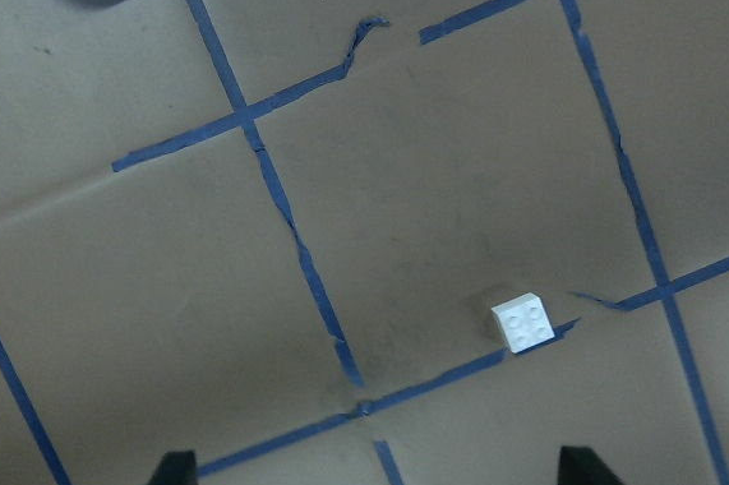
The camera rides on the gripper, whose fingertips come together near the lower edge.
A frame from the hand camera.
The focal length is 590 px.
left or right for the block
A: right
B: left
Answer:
A
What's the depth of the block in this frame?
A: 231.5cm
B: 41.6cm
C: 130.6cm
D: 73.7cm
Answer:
B
